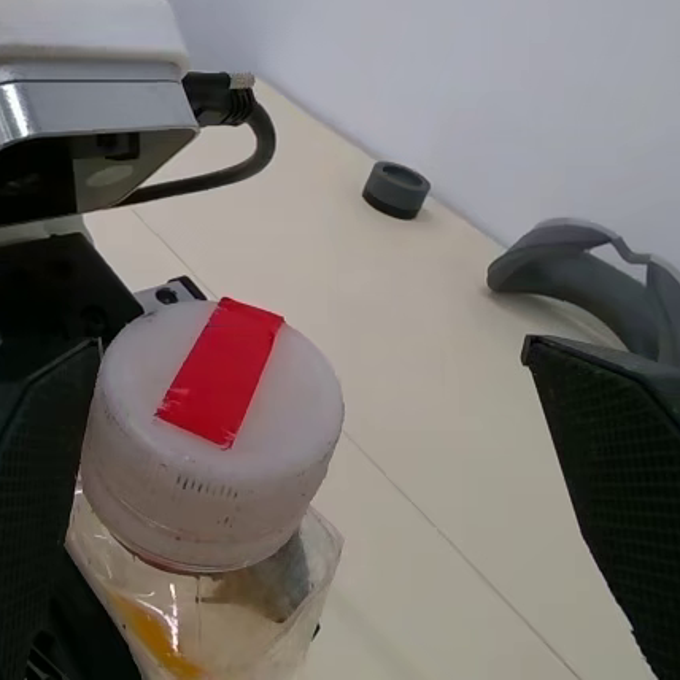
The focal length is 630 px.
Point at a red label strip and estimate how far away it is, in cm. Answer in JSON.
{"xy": [207, 401], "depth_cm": 9.3}
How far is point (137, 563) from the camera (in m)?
0.10
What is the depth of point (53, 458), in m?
0.08
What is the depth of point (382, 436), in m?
0.36
